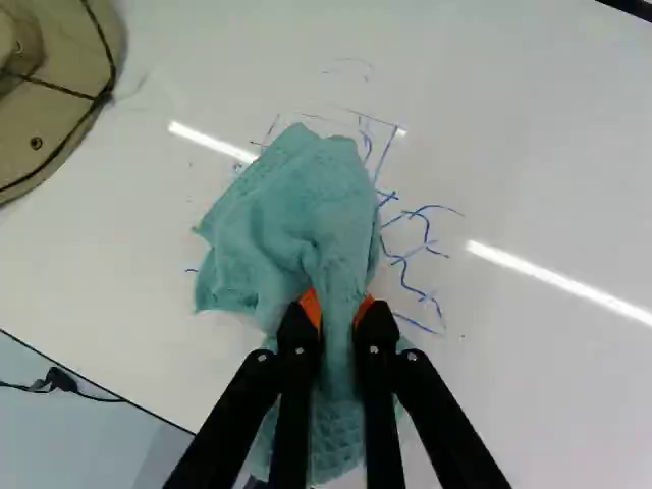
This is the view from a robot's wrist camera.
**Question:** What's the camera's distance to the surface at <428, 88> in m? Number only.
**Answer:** 0.252

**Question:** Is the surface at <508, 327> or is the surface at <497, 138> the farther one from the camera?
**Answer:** surface at <497, 138>

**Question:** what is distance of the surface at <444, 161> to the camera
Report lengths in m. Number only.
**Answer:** 0.234

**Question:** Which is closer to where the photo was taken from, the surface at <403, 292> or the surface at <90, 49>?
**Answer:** surface at <403, 292>

